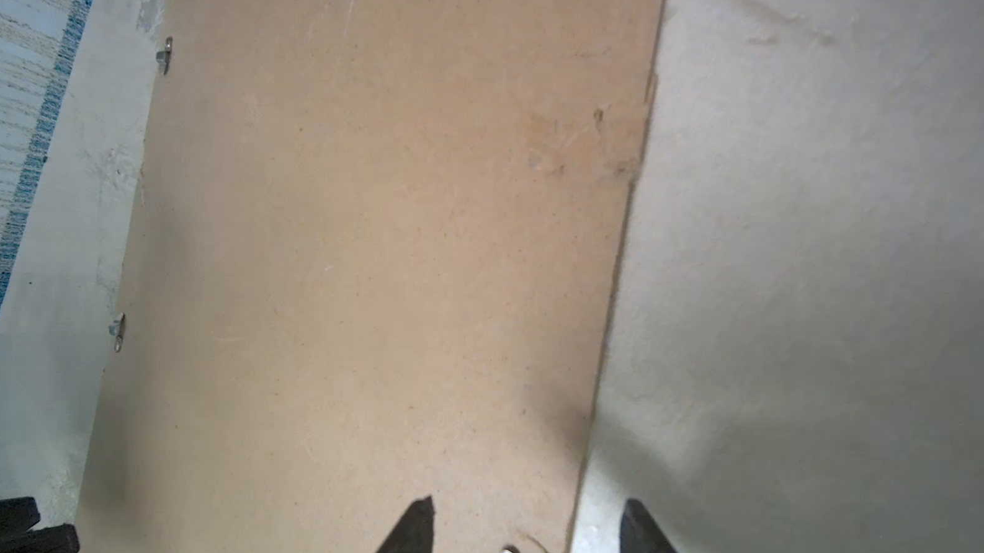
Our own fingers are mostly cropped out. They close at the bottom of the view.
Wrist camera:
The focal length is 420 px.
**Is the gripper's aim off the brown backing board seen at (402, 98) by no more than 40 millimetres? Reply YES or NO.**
NO

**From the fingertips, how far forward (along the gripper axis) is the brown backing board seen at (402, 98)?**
11.9 centimetres

